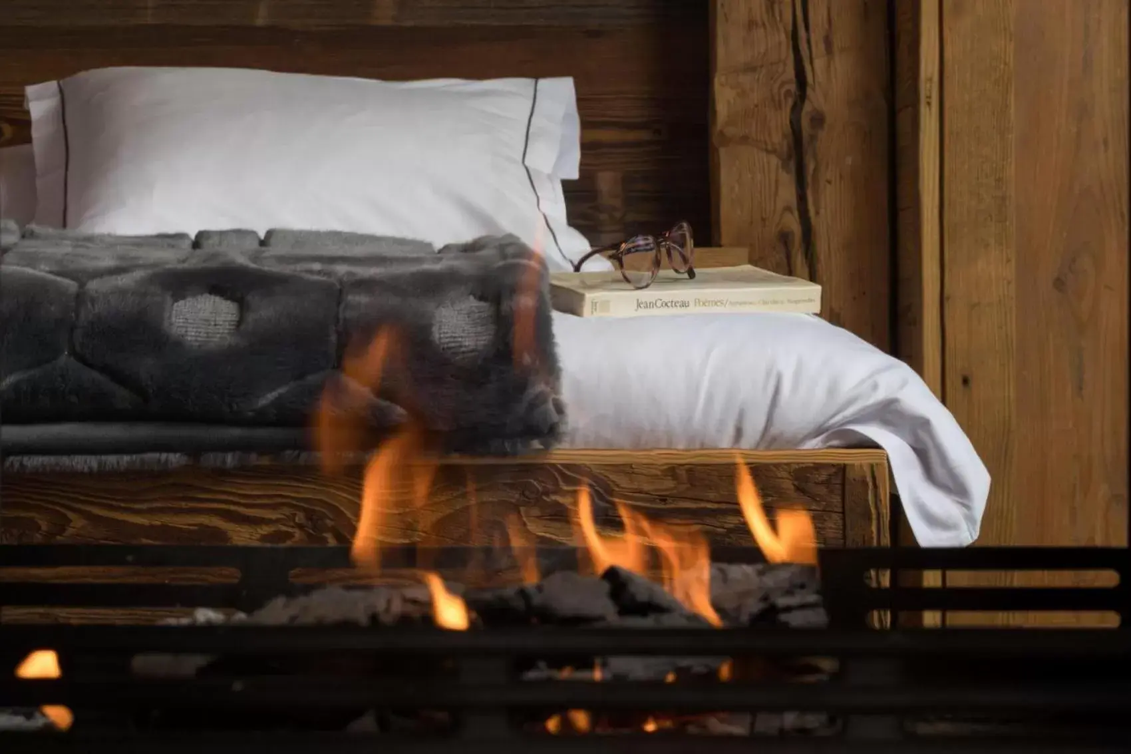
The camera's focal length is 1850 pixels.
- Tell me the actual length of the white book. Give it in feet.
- 0.8 feet
